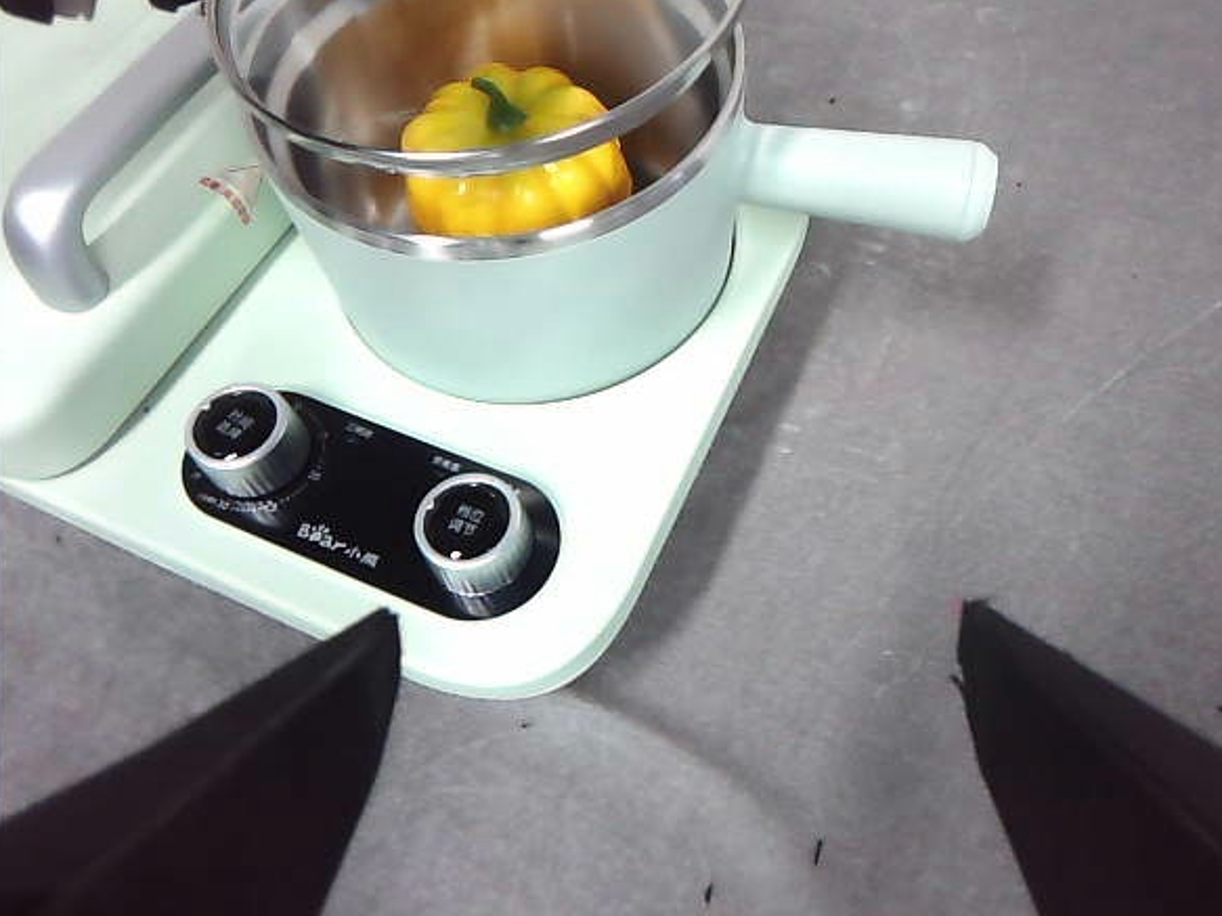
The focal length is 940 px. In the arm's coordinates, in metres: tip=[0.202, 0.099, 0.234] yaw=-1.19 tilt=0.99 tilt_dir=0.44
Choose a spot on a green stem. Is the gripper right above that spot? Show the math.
Green stem: pixel (504, 114)
Where the gripper would land: (733, 901)
Offset right in the picture ≈ -0.070 m
Offset up in the picture ≈ 0.224 m
Picture right, in the arm's axes = (cos(yaw), sin(yaw)) = (cos(-1.19), sin(-1.19)) = (0.372, -0.928)
Picture up, in the arm's axes = (-sin(yaw), cos(yaw)) = (0.928, 0.372)
Move = offset right × picture right + offset up × picture up = -0.070 × (0.372, -0.928) + 0.224 × (0.928, 0.372) = (0.182, 0.148) m
New position = tip + move = (0.202, 0.099) + (0.182, 0.148) = (0.384, 0.247) m
Distance to move = √(0.182² + 0.148²) = 0.235 m
Lined up (within 0.02 m)? 0.235 ≥ 0.02, so no
